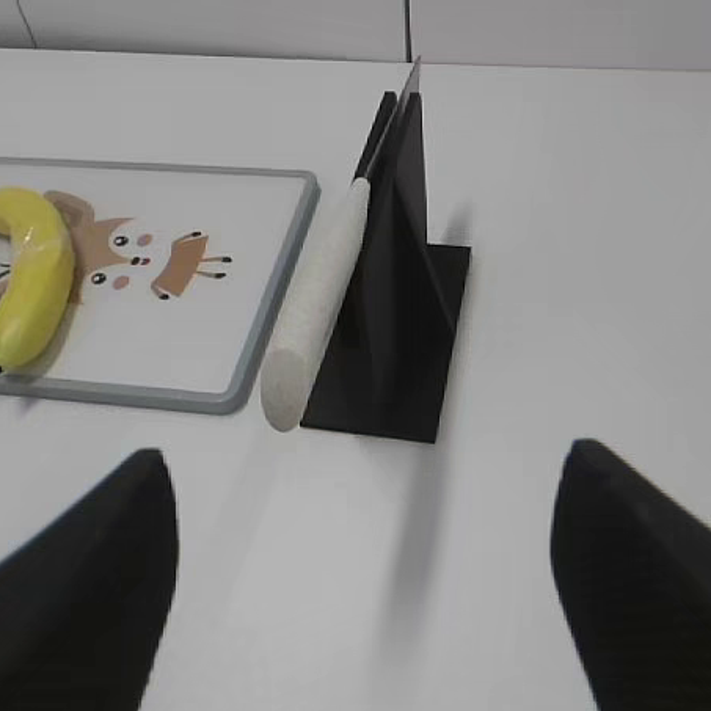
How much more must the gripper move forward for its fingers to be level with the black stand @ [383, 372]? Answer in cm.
That'd be 27 cm.
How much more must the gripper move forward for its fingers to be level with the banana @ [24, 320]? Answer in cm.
That'd be 34 cm.
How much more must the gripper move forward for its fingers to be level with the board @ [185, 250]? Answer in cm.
That'd be 42 cm.
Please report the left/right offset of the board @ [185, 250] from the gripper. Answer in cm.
Roughly 12 cm left for the board @ [185, 250].
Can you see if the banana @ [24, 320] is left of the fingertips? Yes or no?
Yes.
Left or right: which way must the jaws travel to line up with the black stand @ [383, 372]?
Should be right.
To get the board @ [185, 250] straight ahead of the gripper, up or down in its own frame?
To aim directly at the board @ [185, 250], the end effector must shift, in its own frame, down.
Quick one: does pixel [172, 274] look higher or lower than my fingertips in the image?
In the image, pixel [172, 274] appears higher than the fingertips.
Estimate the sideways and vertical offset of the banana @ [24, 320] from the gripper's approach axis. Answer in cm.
To center the banana @ [24, 320] on the tool axis, the gripper moves 20 cm left and 10 cm down.
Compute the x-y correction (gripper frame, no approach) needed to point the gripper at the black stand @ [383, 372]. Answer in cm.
Move the gripper 1 cm right and 11 cm down.
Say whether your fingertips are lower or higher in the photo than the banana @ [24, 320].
In the photo, the fingertips appear lower than the banana @ [24, 320].
